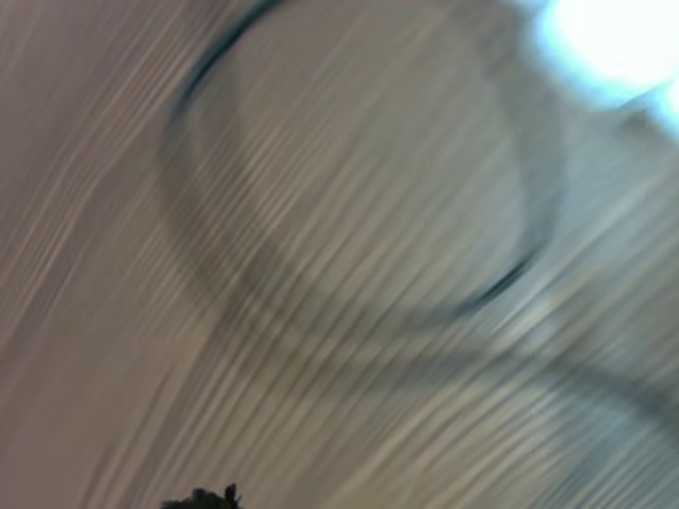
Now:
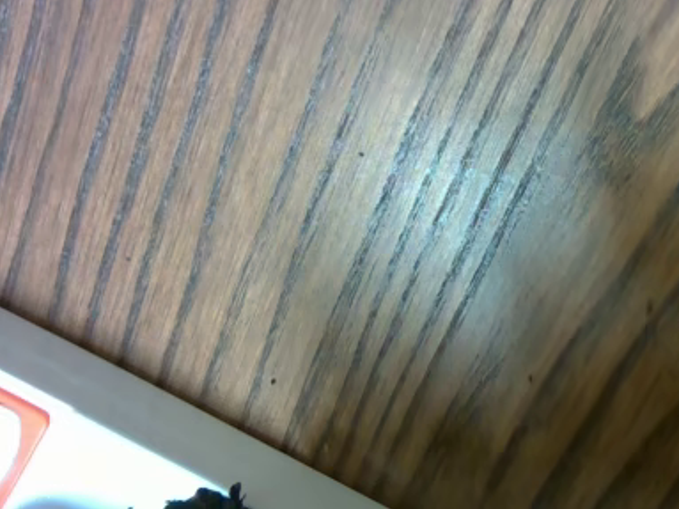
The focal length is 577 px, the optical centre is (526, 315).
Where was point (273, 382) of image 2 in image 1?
out of view
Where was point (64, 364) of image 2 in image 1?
out of view
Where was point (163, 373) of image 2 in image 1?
out of view
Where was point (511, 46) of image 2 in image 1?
out of view
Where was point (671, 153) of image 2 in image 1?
out of view
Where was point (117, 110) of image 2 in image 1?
out of view
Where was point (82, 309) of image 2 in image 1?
out of view
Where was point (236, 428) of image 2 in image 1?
out of view
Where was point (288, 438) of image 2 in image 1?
out of view
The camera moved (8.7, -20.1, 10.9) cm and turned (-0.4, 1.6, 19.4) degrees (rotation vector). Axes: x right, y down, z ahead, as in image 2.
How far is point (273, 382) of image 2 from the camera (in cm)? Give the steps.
Same point in image 1: out of view, so can't triangulate
Depth ≈ 11.5 cm
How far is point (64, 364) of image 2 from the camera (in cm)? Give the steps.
Same point in image 1: out of view, so can't triangulate
Depth ≈ 11.3 cm
